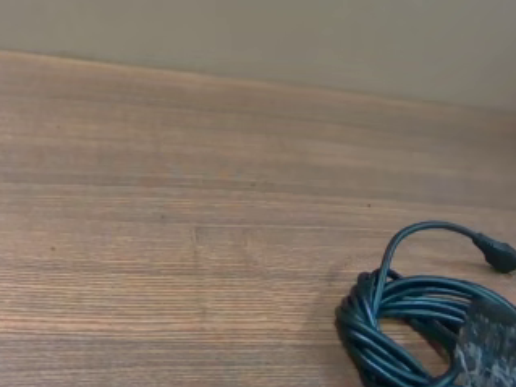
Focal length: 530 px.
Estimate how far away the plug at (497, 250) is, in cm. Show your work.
True size ≈ 3.7 cm
Opposite edges: (480, 233), (515, 269)
Apparent size = √((515 - 480)² + (269 - 233)²) = 50 px
Distance = focal length × true size / apparent size = 530 × 3.7 / 50 = 39.2 cm
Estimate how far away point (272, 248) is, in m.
0.386
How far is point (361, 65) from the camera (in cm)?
66.3
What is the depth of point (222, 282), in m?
0.345
